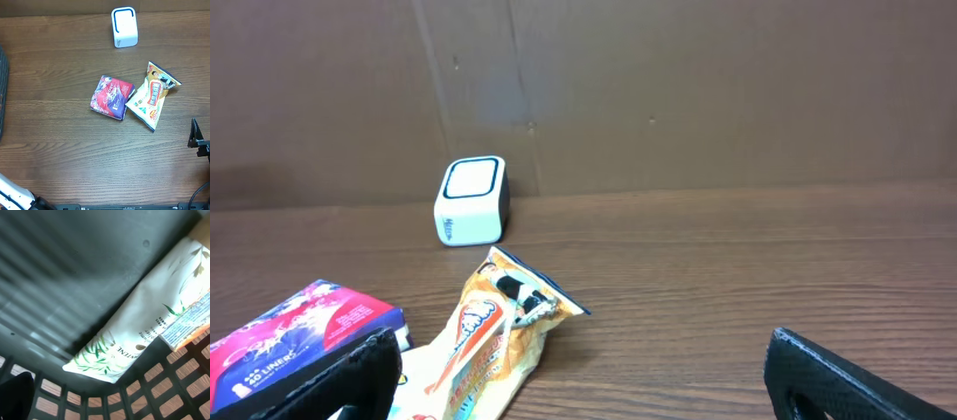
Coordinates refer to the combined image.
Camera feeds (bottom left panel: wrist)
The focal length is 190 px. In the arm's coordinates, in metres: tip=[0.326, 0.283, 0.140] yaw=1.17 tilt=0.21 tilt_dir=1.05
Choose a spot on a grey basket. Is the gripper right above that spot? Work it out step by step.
Grey basket: at (23, 268)
Going straight down, the gripper lands at: (99, 295)
Gap right in the picture: about -0.069 m
Gap up in the picture: about 0.032 m
Picture right, in the arm's axes = (cos(yaw), sin(yaw)) = (cos(1.17), sin(1.17)) = (0.390, 0.921)
Picture up, in the arm's axes = (-sin(yaw), cos(yaw)) = (-0.921, 0.390)
Move = gap right * picture right + gap up * picture up = -0.069 * (0.390, 0.921) + 0.032 * (-0.921, 0.390) = (-0.056, -0.051) m
New position = tip + move = (0.326, 0.283) + (-0.056, -0.051) = (0.270, 0.232) m
Length of the move = sqrt((-0.056)^2 + (-0.051)^2) = 0.076 m
Lined up (within 0.02 m)? 0.076 >= 0.02, so no
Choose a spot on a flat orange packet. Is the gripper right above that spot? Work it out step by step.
Flat orange packet: at (207, 310)
Going straight down, the gripper lands at: (99, 295)
Gap right in the picture: about 0.098 m
Gap up in the picture: about -0.004 m
Picture right, in the arm's axes = (cos(yaw), sin(yaw)) = (cos(1.17), sin(1.17)) = (0.390, 0.921)
Picture up, in the arm's axes = (-sin(yaw), cos(yaw)) = (-0.921, 0.390)
Move = gap right * picture right + gap up * picture up = 0.098 * (0.390, 0.921) + (-0.004) * (-0.921, 0.390) = (0.042, 0.089) m
New position = tip + move = (0.326, 0.283) + (0.042, 0.089) = (0.368, 0.372) m
Length of the move = sqrt(0.042^2 + 0.089^2) = 0.098 m
Lined up (within 0.02 m)? 0.098 >= 0.02, so no
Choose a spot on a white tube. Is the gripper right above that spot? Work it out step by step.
White tube: at (157, 310)
Going straight down, the gripper lands at: (99, 295)
Gap right in the picture: about 0.050 m
Gap up in the picture: about -0.003 m
Picture right, in the arm's axes = (cos(yaw), sin(yaw)) = (cos(1.17), sin(1.17)) = (0.390, 0.921)
Picture up, in the arm's axes = (-sin(yaw), cos(yaw)) = (-0.921, 0.390)
Move = gap right * picture right + gap up * picture up = 0.050 * (0.390, 0.921) + (-0.003) * (-0.921, 0.390) = (0.022, 0.045) m
New position = tip + move = (0.326, 0.283) + (0.022, 0.045) = (0.348, 0.328) m
Length of the move = sqrt(0.022^2 + 0.045^2) = 0.050 m
Lined up (within 0.02 m)? 0.050 >= 0.02, so no
